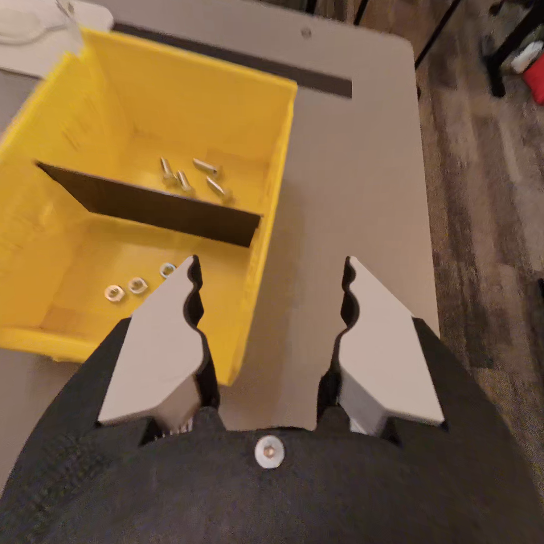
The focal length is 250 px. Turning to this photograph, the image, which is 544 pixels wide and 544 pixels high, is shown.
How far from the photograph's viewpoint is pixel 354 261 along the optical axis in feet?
0.404

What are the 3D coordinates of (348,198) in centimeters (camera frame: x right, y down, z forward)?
(10.5, -10.1, 34.6)

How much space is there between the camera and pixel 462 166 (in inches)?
55.19

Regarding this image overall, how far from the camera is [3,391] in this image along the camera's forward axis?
0.730 ft

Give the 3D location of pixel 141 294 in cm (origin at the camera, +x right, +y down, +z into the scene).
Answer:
(-14.0, 2.4, 26.5)

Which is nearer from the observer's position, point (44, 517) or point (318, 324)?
point (44, 517)

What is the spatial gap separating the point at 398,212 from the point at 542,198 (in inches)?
68.37

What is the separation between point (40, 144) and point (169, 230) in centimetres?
12.4

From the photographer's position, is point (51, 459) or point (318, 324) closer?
point (51, 459)

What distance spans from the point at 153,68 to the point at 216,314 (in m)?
0.265

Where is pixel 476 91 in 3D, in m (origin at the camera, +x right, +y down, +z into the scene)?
(1.321, -1.165, 1.643)

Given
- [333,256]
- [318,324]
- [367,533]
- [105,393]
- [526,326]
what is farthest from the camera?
[526,326]

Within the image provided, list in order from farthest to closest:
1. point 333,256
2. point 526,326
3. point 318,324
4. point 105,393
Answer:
point 526,326
point 333,256
point 318,324
point 105,393

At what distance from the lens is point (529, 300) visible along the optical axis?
1.167m

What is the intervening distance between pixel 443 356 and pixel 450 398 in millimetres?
14

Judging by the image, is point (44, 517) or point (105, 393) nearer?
point (44, 517)

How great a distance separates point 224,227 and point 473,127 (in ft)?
6.458

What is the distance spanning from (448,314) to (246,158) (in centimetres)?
116.0

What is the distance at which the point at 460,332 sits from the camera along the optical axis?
107.0 cm

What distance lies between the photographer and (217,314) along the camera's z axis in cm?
26.9

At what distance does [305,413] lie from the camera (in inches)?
9.77

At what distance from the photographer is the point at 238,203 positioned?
1.041ft

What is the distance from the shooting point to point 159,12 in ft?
1.389
